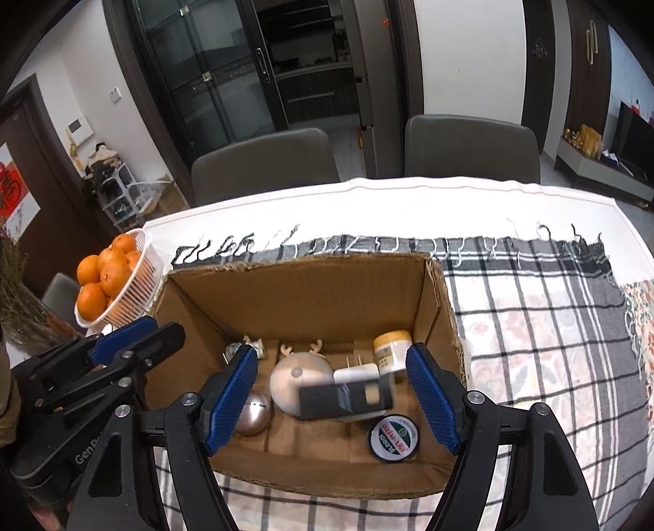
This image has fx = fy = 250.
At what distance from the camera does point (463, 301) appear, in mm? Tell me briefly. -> 292 mm from the camera.
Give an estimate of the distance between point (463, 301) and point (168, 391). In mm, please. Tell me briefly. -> 346 mm
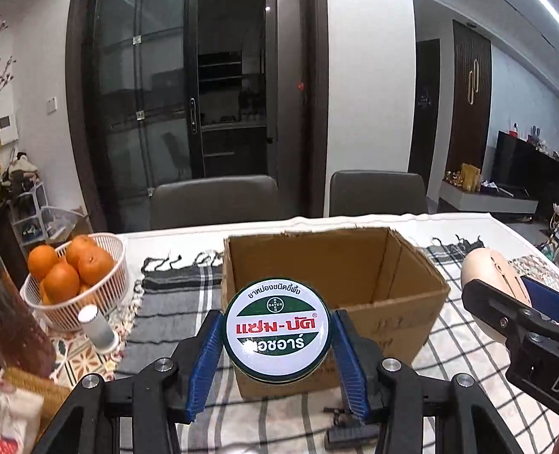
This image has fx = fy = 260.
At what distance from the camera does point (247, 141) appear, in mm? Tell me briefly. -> 2599 mm from the camera.
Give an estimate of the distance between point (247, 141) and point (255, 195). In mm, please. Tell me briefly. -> 2085 mm
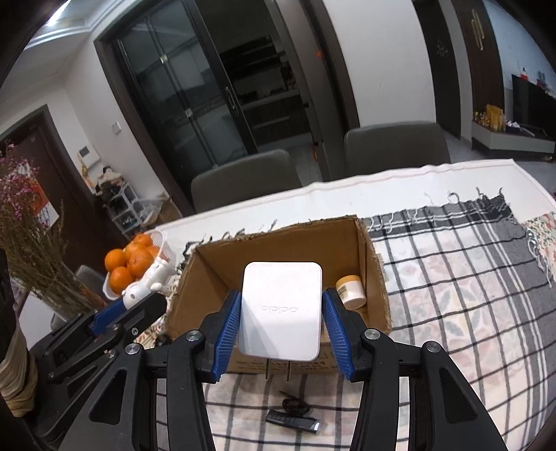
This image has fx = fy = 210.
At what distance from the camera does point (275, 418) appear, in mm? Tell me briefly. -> 201 mm from the camera.
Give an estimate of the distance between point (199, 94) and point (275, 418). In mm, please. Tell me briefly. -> 1626 mm
